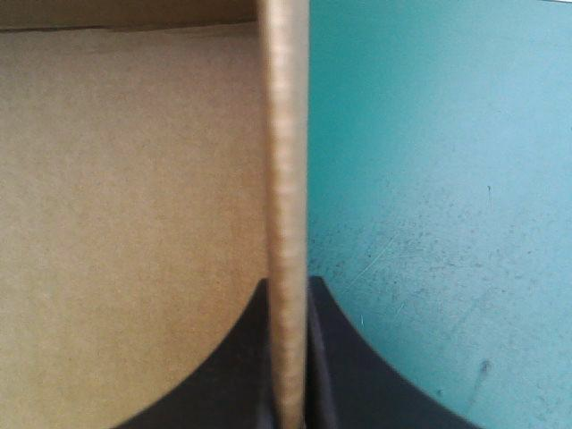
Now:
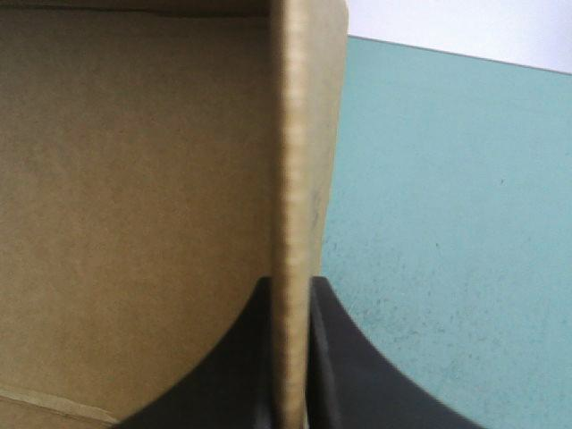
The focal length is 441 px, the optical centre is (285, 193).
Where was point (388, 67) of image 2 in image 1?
[469, 16]
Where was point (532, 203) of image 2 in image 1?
out of view
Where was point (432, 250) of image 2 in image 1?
[482, 192]
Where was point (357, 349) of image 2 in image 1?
on the gripper
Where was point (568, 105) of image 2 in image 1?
out of view
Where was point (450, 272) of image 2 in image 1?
[497, 213]
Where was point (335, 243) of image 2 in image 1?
[388, 181]
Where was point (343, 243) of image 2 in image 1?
[395, 182]
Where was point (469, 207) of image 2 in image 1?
[531, 153]
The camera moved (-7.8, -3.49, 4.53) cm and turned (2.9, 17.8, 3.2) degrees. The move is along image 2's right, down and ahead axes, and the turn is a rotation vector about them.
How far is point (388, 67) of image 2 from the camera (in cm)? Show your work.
In image 1: (469, 16)
Lens distortion: small
With the camera's turn undone = (469, 16) rotated by (-2.9, -17.8, -3.2) degrees = (312, 47)
Disparity in x = 312 − 388 = -76 px
Pixels from centre = 312 − 285 = 27 px
Depth = (focal length × move right − pixels from centre × move ahead) / disparity = (441 × (-7.8) − 27 × 4.53) / (-76) = (-3439.8 − 122.31) / (-76) = -3562.11 / (-76) = 46.9 cm
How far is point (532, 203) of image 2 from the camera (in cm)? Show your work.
In image 1: out of view, so can't triangulate
Depth ≈ 38.9 cm
